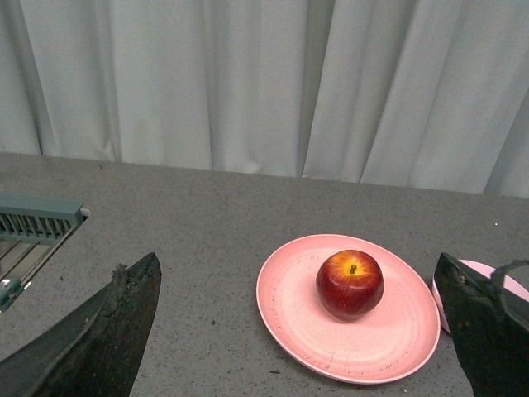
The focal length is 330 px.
True or false: from the camera, it is false that the apple is left of the grey-green slatted fixture? Format: JSON
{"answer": "true"}

Sorting objects by depth in ascending order, with depth measured from the camera, which comes last, the apple or the grey-green slatted fixture? Format: JSON
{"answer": "the grey-green slatted fixture"}

Raising the minimum range of a depth filter until one of the apple or the grey-green slatted fixture is dropped, which goes first? Format: JSON
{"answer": "the apple"}

Someone directly in front of the camera, looking back at it, wants to face the apple. Should they turn right or left? Format: JSON
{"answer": "left"}

If you pull the plate at [381, 347] toward the centre of the photo, on which side of it are you, right or left? Format: JSON
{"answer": "left"}

